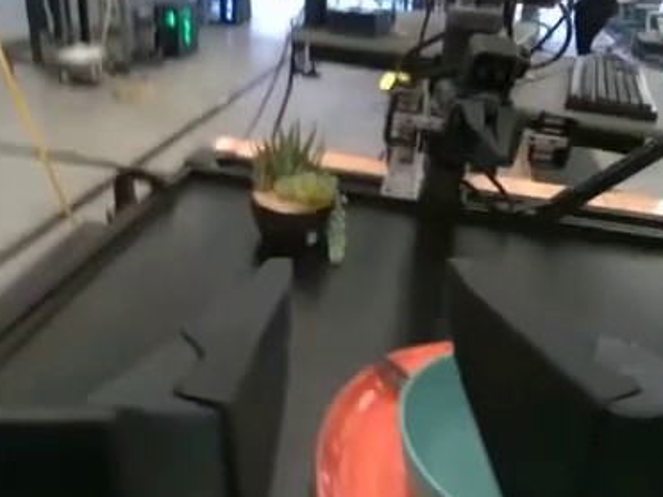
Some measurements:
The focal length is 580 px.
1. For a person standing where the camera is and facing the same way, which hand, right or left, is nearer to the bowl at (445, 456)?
Right.
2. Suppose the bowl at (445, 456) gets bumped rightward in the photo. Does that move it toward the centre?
No.
